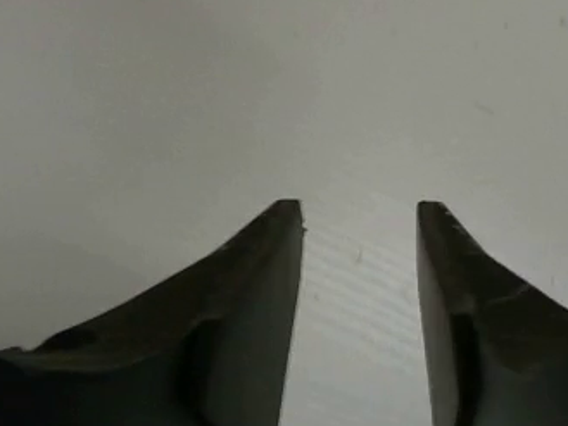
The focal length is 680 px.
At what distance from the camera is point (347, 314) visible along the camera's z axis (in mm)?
264

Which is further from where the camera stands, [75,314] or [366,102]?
[366,102]

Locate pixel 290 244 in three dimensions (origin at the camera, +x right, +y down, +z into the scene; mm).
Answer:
(2, 6, 138)

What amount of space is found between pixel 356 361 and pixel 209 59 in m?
0.131

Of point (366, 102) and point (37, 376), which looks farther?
point (366, 102)

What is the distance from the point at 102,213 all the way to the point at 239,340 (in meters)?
0.179

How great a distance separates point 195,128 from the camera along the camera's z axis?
0.267 meters

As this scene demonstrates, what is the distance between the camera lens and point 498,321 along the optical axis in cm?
8.0

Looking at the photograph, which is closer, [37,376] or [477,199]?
[37,376]

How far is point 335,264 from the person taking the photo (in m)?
0.265

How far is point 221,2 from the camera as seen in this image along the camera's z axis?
27.9 cm

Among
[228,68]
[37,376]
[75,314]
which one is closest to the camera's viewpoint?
[37,376]

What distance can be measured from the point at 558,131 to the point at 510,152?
0.092 ft

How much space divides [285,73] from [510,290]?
198mm

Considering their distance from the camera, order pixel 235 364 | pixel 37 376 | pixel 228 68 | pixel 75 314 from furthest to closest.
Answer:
pixel 228 68
pixel 75 314
pixel 235 364
pixel 37 376

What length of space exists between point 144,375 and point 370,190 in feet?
0.717

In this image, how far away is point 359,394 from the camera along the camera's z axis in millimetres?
261

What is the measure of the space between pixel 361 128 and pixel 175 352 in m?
0.212

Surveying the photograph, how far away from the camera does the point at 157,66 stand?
0.271 meters

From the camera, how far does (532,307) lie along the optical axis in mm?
85

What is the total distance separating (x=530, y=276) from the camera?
27.8cm

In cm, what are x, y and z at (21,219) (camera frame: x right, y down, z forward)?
(-9.1, 0.2, 25.5)

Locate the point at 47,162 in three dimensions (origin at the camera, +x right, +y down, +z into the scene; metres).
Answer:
(-0.084, -0.019, 0.260)
